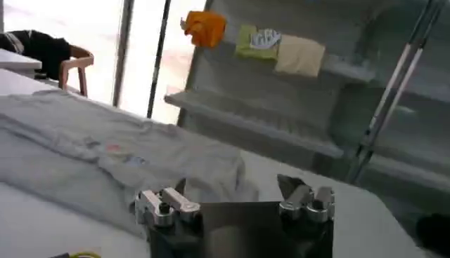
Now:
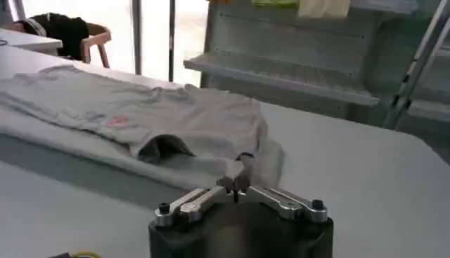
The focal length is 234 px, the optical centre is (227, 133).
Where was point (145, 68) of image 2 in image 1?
[123, 99]
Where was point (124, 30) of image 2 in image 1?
[107, 57]
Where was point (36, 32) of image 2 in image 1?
[13, 46]
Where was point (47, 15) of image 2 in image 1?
[29, 32]
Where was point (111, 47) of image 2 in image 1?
[91, 71]
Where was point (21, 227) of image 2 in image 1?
out of view
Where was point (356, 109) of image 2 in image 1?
[323, 158]
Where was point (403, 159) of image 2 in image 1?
[362, 215]
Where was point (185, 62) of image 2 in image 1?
[166, 96]
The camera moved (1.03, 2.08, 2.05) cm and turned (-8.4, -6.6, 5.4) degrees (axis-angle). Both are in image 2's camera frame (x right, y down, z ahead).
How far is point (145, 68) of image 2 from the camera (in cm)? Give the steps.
Match in image 1: (123, 99)
Lens distortion: small
With the camera's turn undone = (123, 99) rotated by (8.4, 6.6, -5.4) degrees = (147, 74)
Disparity in y = 74 − 68 = 6 px, too small to triangulate
Depth ≈ 193.0 cm
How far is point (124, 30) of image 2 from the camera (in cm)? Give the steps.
Match in image 1: (107, 57)
Lens distortion: small
With the camera's turn undone = (107, 57) rotated by (8.4, 6.6, -5.4) degrees = (126, 33)
Disparity in y = 33 − 30 = 3 px, too small to triangulate
Depth ≈ 188.4 cm
